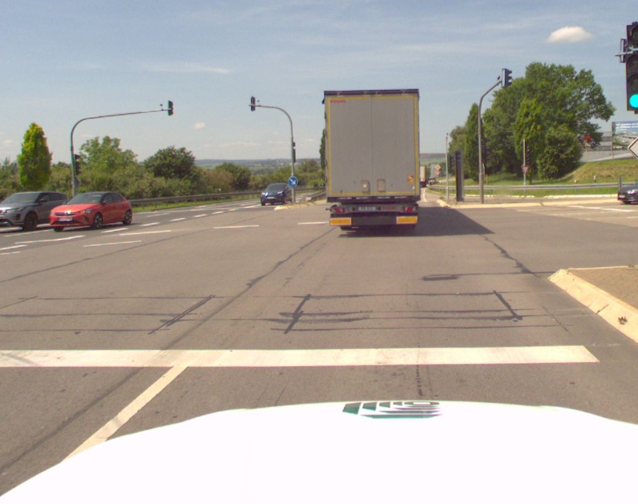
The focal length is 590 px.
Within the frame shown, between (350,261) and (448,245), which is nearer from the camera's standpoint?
(350,261)

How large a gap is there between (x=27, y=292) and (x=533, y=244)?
10103 mm

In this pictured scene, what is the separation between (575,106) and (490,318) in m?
61.9

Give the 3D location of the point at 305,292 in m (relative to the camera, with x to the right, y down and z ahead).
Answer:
(-0.15, 0.54, 8.49)

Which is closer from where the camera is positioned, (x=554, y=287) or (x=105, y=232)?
(x=554, y=287)

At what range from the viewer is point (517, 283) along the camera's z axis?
8.48 meters

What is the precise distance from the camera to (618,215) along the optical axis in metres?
23.1

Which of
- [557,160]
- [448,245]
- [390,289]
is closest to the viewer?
[390,289]

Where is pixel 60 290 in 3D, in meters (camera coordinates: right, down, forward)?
(-3.77, 0.51, 9.42)

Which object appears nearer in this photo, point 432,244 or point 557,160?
point 432,244

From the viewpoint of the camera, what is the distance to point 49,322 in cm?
714

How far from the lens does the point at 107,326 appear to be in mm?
6866

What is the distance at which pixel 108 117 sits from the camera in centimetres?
3688

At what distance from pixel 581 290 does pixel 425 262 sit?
3873mm

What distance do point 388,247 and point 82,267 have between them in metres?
6.34

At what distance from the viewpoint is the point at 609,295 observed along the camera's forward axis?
6667 millimetres

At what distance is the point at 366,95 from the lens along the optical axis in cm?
1509

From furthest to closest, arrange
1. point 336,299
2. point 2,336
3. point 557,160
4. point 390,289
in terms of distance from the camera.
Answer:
point 557,160
point 390,289
point 336,299
point 2,336

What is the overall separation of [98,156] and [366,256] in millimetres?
67534

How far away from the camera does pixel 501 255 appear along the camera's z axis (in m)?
11.5

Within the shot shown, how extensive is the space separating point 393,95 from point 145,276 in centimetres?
794

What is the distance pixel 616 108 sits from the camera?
6127cm

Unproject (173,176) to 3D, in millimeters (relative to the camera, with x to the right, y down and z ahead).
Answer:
(-13716, -7376, 58566)
